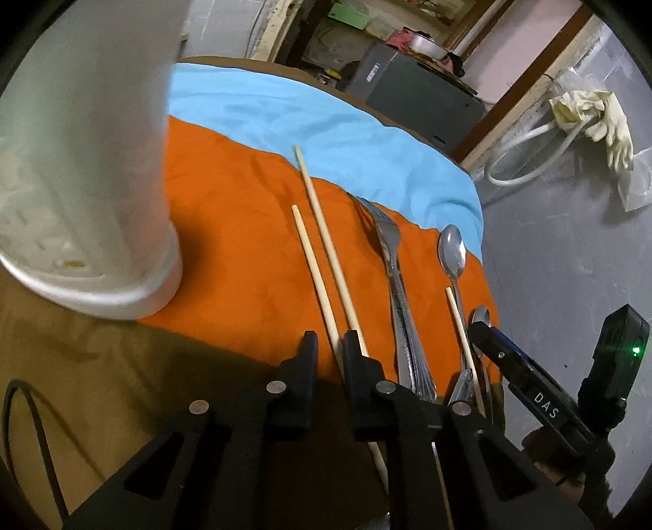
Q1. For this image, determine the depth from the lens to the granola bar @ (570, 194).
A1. I can't find the granola bar in this picture.

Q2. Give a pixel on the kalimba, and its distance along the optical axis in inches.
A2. I can't answer that: there isn't a kalimba in the photo.

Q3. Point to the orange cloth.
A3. (245, 252)

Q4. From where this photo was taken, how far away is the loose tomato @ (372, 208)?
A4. No loose tomato in view, so I can't say.

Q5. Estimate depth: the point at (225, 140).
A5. About 6 inches.

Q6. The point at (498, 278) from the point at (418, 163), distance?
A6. I'd say 22 inches.

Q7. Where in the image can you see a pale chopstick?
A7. (314, 265)

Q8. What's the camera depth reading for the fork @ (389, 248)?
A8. The depth is 7 inches.

